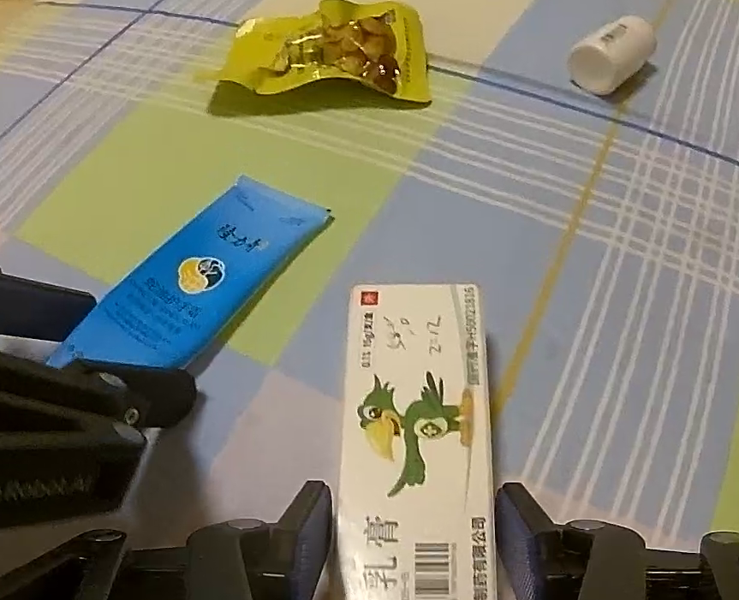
1. The spot at (x=340, y=515): more than 0.2 m from the lens or not? (yes/no)
no
2. The spot at (x=676, y=261): more than 0.1 m from the lens or not? (yes/no)
yes
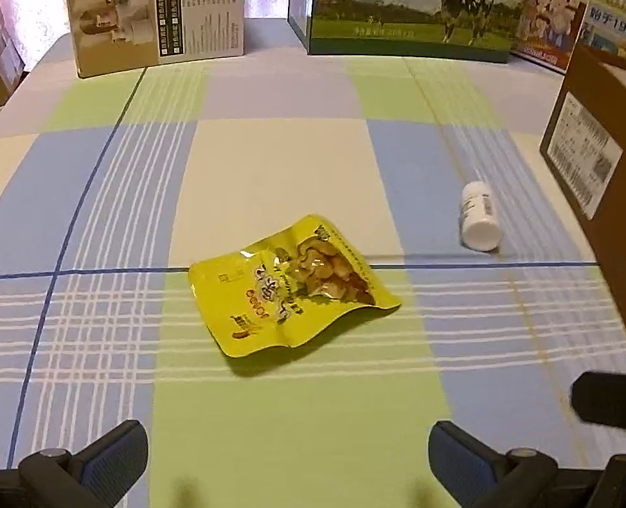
3. The spot at (x=315, y=173): more than 0.6 m from the lens or not? (yes/no)
no
4. The spot at (x=549, y=254): more than 0.1 m from the lens or not? (yes/no)
yes
